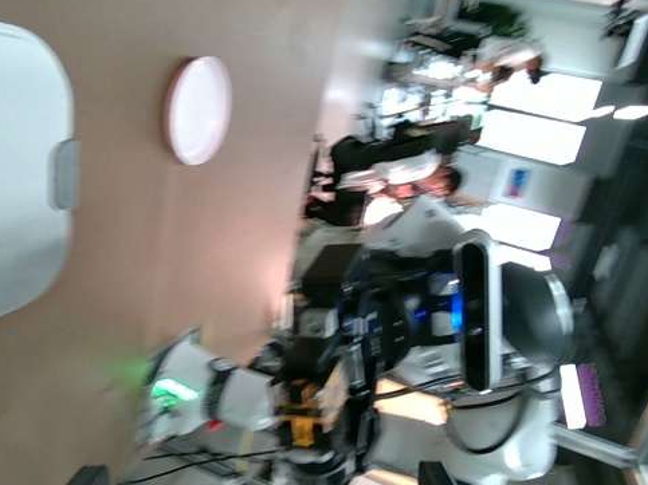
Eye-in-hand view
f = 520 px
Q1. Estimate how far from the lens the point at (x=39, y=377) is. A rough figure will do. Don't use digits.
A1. seventy centimetres

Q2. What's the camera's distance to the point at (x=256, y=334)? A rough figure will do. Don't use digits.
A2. one hundred fifty centimetres

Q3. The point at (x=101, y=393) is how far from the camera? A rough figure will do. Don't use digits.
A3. eighty-four centimetres

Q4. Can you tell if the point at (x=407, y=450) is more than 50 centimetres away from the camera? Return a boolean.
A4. true

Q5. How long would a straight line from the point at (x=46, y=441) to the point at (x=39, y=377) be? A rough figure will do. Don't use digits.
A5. twelve centimetres

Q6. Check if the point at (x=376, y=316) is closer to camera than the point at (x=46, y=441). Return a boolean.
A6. true

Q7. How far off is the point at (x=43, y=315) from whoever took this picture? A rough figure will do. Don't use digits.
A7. sixty-eight centimetres

